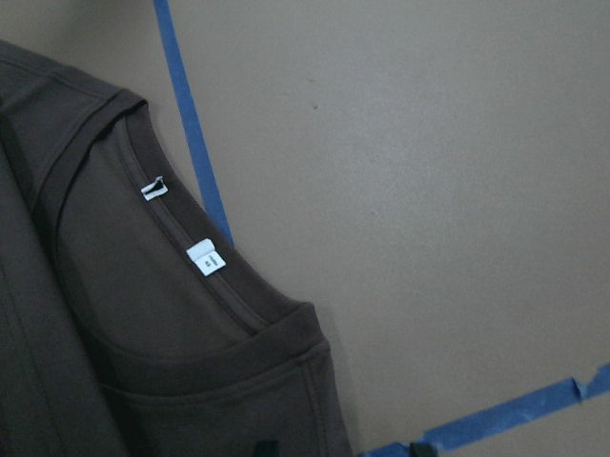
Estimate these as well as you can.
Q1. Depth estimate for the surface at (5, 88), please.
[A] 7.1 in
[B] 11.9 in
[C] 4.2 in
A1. [B] 11.9 in

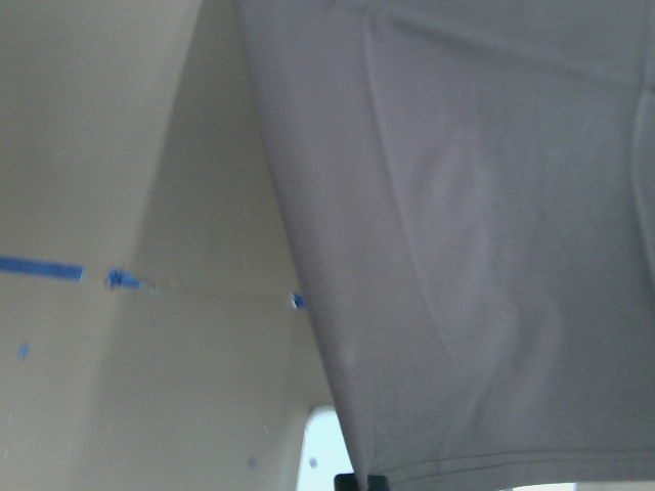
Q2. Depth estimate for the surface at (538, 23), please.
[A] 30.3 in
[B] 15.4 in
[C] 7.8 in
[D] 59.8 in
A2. [B] 15.4 in

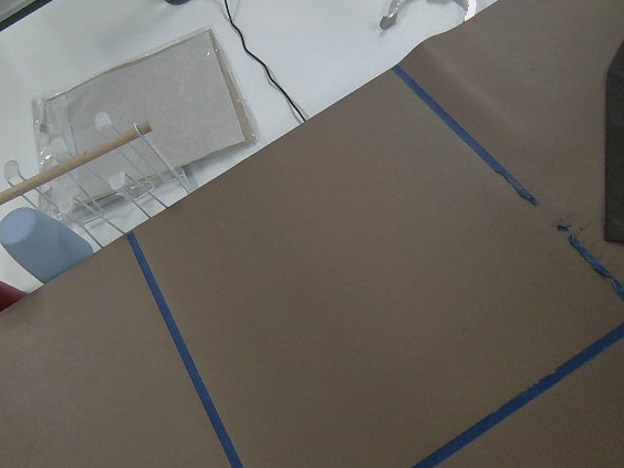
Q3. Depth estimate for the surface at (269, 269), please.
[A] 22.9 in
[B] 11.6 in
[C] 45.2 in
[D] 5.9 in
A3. [A] 22.9 in

